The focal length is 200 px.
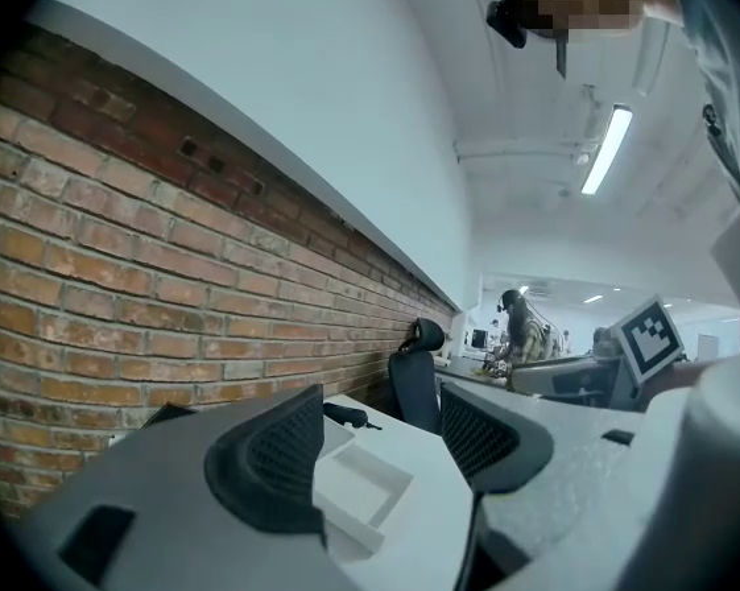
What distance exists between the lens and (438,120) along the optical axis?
1091 millimetres

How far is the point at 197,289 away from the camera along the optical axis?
360mm

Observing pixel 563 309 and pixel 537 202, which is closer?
pixel 537 202

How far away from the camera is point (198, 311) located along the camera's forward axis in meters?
0.366

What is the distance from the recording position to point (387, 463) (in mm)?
400

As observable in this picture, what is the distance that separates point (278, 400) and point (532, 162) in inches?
109.91

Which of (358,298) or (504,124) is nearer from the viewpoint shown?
(358,298)

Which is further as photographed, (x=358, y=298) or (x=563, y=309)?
(x=563, y=309)

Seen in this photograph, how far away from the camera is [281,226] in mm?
513

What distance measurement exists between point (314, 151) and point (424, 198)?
0.756m

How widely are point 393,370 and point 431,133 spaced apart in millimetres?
1387

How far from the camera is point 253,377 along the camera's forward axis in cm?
49.2

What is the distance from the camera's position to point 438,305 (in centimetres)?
205.6

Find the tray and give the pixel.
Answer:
(366, 486)

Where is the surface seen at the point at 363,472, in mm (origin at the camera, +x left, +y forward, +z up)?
(21, 387, -426)

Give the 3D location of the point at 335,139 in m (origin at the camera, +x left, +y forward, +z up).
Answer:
(0.095, 0.435, 0.409)

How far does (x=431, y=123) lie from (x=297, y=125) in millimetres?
1118

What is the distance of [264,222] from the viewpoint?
46.9 cm
